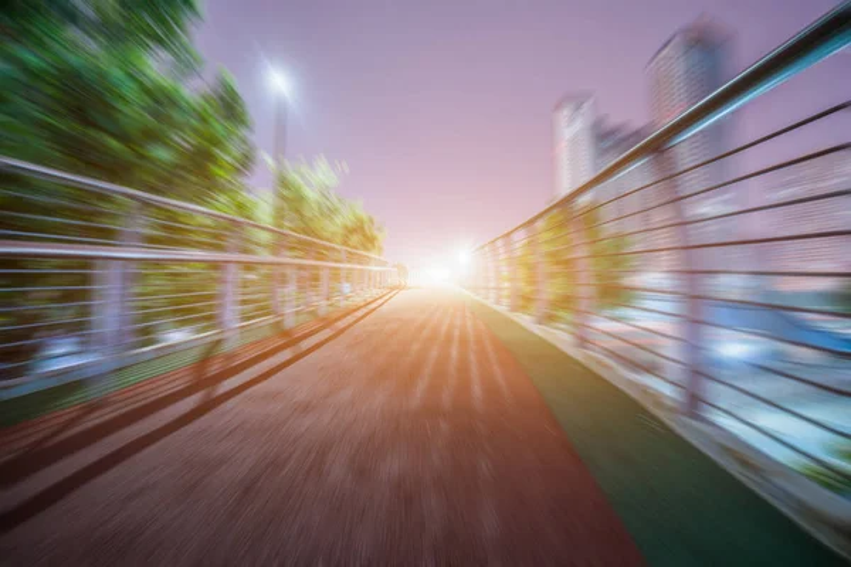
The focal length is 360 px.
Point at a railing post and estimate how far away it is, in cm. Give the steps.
Position in the image: (690, 294)
Endpoints: (670, 155), (698, 416)
Apparent span = √((698 - 670)² + (416 - 155)²) = 262 px
Physical span ≈ 110.0 cm
Distance = focal length · physical span / apparent span = 360 · 110.0 / 262 = 151.1 cm
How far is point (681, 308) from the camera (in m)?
1.571
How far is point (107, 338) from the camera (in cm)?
184.6
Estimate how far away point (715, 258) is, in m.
1.514
